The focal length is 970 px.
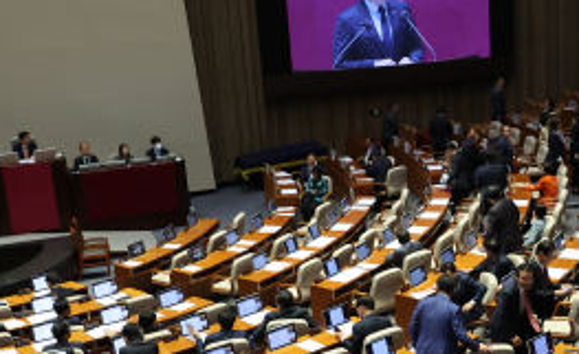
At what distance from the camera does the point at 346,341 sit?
9504 millimetres

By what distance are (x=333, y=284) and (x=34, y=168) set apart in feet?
25.7

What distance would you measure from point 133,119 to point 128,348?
10.8 m

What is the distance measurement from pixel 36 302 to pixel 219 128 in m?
8.87

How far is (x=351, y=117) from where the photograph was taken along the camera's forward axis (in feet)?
72.0

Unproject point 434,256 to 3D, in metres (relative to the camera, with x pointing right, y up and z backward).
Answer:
(1.85, -1.01, -12.29)

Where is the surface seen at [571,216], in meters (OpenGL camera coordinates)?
(4.57, -0.63, -15.37)

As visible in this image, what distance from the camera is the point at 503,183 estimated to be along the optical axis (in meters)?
13.9

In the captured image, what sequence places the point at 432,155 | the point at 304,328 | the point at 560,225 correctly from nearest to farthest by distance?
the point at 304,328 → the point at 560,225 → the point at 432,155

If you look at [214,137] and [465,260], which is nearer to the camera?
[465,260]

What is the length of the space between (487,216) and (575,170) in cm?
617

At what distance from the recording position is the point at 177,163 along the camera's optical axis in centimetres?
1804

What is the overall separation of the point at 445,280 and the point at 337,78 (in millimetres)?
12361

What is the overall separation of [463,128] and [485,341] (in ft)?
41.3

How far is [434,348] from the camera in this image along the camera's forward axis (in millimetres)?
8361

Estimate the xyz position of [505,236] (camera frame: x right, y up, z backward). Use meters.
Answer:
(2.59, -0.71, -11.50)

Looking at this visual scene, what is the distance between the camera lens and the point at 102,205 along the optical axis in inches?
706

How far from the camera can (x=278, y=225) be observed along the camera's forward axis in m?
15.3

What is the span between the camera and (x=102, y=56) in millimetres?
19459

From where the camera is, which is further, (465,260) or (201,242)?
(201,242)

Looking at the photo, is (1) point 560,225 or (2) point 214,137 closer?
(1) point 560,225

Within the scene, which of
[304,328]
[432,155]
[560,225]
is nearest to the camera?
[304,328]

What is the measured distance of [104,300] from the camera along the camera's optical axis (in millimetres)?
12572
